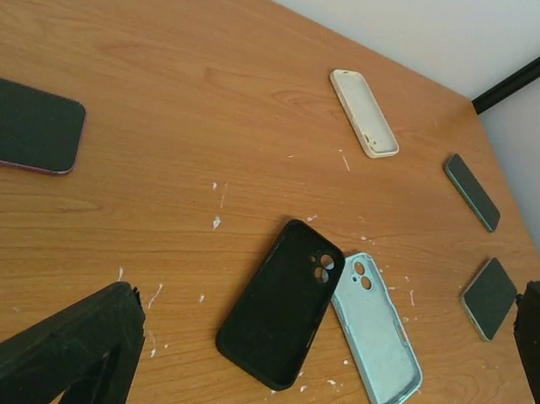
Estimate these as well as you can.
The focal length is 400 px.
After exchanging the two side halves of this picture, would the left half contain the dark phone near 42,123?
no
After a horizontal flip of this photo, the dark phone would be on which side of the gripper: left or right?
right
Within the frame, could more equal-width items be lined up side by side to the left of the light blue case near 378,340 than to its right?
yes
